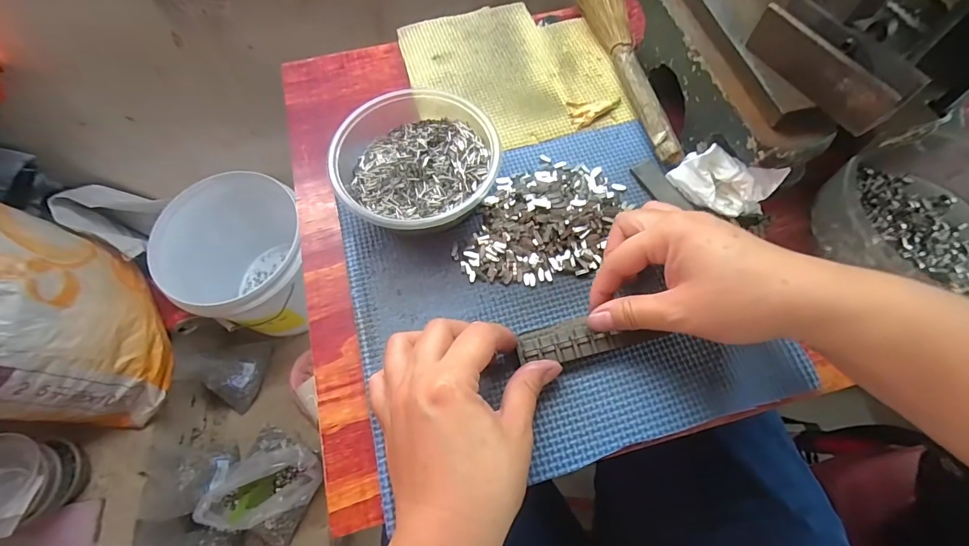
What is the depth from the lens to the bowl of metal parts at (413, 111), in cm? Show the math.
Edges: (327, 160), (501, 160)
Physical size parallel to the image plane ≈ 12.5 cm
Size in pixels = 501 − 327 = 174 px
Focal length ≈ 440 px
Distance from the camera = focal length × physical size ÷ size in pixels = 440 × 12.5 ÷ 174 = 31.6 cm
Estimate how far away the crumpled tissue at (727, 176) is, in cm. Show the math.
Edges: (666, 177), (790, 167)
Physical size parallel to the image plane ≈ 8.9 cm
Size in pixels = √((790 − 666)² + (177 − 167)²) = 124 px
Distance from the camera = focal length × physical size ÷ size in pixels = 440 × 8.9 ÷ 124 = 31.6 cm
